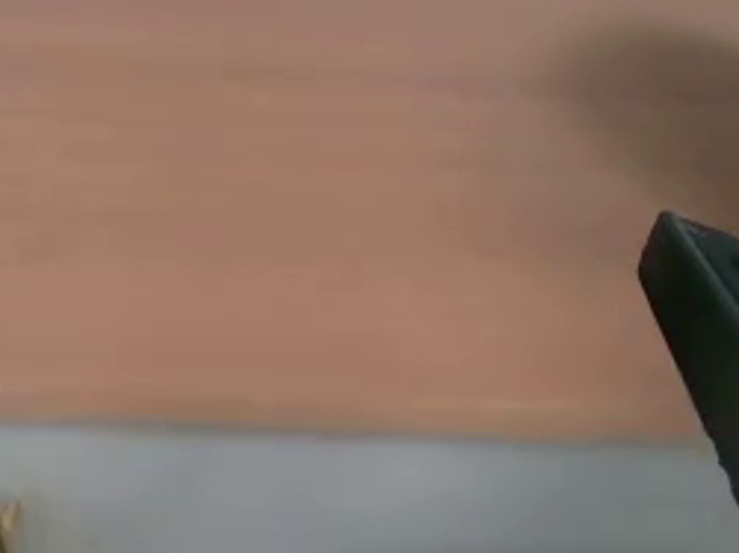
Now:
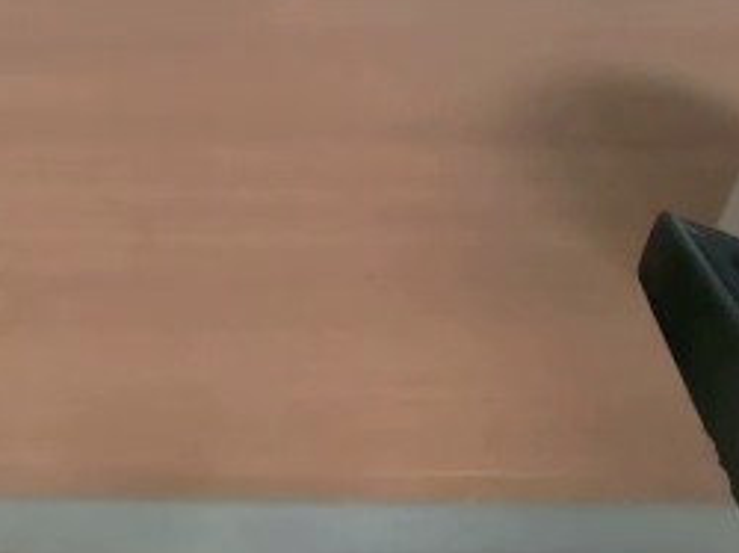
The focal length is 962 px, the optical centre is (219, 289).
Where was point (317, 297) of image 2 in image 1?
[350, 237]
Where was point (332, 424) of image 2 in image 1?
[363, 358]
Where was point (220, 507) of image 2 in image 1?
[247, 438]
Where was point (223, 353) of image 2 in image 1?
[253, 288]
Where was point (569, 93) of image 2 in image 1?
[611, 49]
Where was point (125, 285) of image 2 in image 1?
[155, 222]
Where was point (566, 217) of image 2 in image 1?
[606, 167]
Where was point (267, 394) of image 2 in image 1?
[297, 329]
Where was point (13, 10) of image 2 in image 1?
out of view
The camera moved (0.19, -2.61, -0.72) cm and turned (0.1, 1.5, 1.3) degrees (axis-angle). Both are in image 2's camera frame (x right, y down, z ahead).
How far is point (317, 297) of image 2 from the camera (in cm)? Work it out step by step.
Same point in image 1: (350, 237)
Lens distortion: small
Without the rotation = (350, 237) rotated by (-0.1, -1.5, -1.3) degrees = (323, 236)
Shift in y = 236 - 297 = -61 px
Pixels from centre = 236 - 289 = -53 px
Depth = (focal length * move down - pixels from centre * move ahead) / shift = (962 * (-2.61) - (-53) * (-0.72)) / (-61) = (-2510.82 - 38.16) / (-61) = -2548.98 / (-61) = 41.8 cm
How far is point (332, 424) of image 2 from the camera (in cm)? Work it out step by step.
Same point in image 1: (363, 358)
Lens distortion: small
Without the rotation = (363, 358) rotated by (-0.1, -1.5, -1.3) degrees = (339, 356)
Shift in y = 356 - 424 = -68 px
Pixels from centre = 356 - 289 = 67 px
Depth = (focal length * move down - pixels from centre * move ahead) / shift = (962 * (-2.61) - 67 * (-0.72)) / (-68) = (-2510.82 - (-48.24)) / (-68) = -2462.58 / (-68) = 36.2 cm
